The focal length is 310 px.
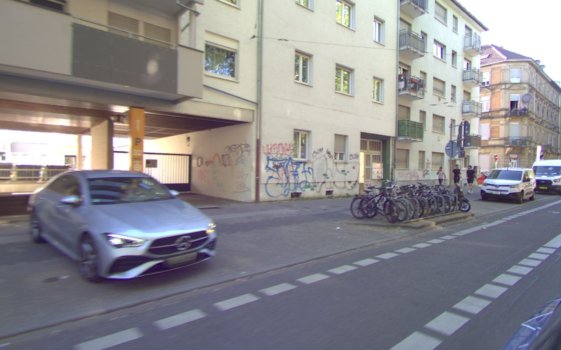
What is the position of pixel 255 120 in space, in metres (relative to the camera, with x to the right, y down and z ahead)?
(-1.00, -2.14, 12.73)

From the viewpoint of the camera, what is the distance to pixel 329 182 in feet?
51.0

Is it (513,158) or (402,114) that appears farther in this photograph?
(513,158)

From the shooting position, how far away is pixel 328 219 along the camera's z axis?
30.8 feet

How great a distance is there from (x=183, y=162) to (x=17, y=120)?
24.2 feet

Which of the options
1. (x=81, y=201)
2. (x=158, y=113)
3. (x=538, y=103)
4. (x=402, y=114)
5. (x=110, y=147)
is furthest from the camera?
(x=538, y=103)

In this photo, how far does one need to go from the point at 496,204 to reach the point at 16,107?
19524 millimetres

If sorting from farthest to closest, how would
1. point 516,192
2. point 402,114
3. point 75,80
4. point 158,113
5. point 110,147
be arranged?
point 402,114, point 516,192, point 110,147, point 158,113, point 75,80

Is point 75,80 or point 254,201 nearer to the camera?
point 75,80

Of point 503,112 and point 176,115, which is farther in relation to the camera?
point 503,112

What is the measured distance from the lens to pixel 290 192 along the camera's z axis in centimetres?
1387

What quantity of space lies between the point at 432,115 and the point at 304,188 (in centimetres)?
1391

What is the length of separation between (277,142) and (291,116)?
1.38 m

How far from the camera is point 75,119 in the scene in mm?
12801

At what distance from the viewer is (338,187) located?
1606 cm

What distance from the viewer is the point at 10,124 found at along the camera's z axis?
14.8 metres

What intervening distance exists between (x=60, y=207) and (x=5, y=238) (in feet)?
7.49

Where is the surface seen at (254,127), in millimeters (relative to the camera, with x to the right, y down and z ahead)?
(-1069, -1869, 12703)

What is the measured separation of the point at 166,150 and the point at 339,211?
12.9 meters

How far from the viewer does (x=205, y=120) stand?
12641 millimetres

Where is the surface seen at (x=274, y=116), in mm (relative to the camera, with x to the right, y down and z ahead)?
(-264, -2369, 13105)

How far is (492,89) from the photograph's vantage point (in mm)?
41215

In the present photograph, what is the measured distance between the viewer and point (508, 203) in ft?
50.2
